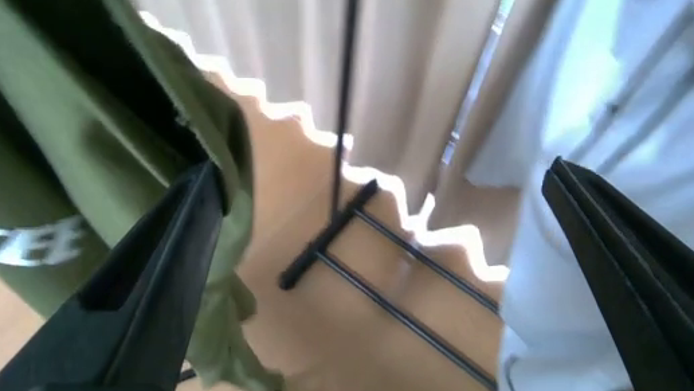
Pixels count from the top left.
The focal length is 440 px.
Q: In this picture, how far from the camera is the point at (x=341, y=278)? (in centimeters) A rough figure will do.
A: 106 centimeters
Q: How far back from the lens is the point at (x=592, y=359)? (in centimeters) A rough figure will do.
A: 49 centimeters
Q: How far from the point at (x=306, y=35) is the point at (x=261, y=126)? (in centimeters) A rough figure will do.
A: 41 centimeters
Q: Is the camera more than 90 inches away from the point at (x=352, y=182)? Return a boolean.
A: false
